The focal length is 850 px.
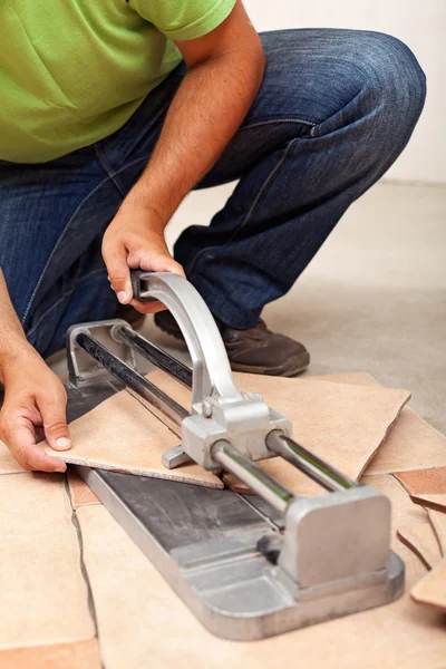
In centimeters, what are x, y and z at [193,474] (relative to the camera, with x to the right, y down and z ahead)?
(-4, 19, 118)

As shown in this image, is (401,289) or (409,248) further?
(409,248)

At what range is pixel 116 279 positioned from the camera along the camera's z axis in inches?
51.0

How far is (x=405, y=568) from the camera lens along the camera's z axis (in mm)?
991

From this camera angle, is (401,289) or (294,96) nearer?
(294,96)

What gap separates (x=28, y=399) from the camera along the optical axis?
1.27 metres

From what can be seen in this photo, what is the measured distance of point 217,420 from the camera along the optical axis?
1.04m

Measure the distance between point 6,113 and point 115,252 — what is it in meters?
0.47

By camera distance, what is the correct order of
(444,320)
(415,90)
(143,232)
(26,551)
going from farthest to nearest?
(444,320) → (415,90) → (143,232) → (26,551)

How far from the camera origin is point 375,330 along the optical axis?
7.00 feet

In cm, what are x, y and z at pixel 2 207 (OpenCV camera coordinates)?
(-46, -27, 180)

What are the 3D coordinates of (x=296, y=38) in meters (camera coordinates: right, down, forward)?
(0.16, -0.63, 1.82)

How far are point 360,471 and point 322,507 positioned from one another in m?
0.36

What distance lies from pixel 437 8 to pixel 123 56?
3179mm

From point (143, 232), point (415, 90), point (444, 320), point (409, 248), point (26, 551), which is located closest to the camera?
point (26, 551)

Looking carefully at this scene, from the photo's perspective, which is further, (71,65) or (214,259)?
(214,259)

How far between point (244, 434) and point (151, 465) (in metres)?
0.23

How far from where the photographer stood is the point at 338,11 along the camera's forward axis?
4.41 meters

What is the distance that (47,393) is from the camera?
4.18 feet

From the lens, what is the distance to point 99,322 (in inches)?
63.6

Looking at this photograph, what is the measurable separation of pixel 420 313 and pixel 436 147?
2.47 meters

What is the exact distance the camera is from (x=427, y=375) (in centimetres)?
182

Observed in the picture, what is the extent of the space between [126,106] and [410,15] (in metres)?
3.01
